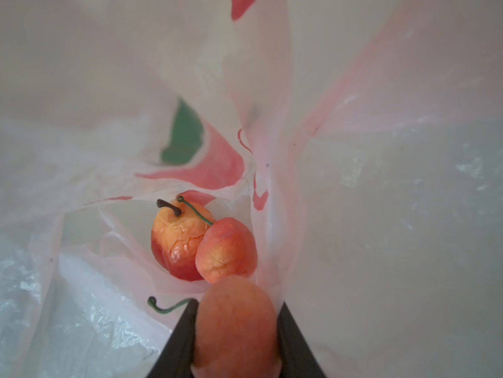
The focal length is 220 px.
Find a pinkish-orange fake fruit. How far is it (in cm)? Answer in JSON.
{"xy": [236, 357], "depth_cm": 7.0}
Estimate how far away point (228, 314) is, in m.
0.08
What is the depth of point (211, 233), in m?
0.16
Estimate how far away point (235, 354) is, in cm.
7.0
